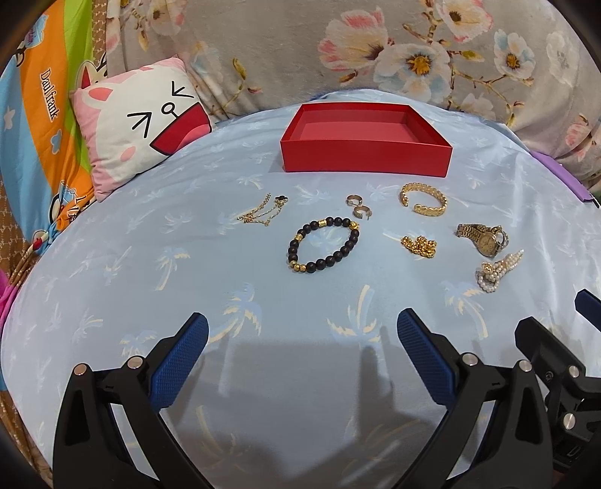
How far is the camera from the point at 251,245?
0.693ft

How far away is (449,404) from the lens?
0.169 feet

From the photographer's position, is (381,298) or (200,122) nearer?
(381,298)

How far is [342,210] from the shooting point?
0.24 m

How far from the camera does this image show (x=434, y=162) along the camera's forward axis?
26.8cm

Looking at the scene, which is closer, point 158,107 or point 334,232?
point 334,232

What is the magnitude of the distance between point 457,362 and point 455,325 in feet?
0.28

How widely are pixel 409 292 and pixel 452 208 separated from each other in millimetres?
141

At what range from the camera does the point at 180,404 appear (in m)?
0.11

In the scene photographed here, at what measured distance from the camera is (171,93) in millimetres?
418

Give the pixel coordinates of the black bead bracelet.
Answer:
(324, 245)

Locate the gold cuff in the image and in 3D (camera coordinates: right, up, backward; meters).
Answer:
(423, 203), at (0.143, 0.047, -0.238)

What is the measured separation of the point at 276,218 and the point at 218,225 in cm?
6.4

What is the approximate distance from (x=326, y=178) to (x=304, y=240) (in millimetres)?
123

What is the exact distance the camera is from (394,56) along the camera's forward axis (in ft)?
1.32

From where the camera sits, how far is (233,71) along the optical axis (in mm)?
489

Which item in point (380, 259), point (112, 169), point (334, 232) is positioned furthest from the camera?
point (112, 169)

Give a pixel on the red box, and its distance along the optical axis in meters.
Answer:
[366, 141], 0.267 meters

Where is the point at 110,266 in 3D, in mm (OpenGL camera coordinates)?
(-229, -27, -208)

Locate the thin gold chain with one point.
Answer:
(265, 216)

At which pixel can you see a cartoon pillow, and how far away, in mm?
(141,124), 381 mm

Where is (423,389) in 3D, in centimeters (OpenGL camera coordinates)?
(7.3, -8.6, -10.4)
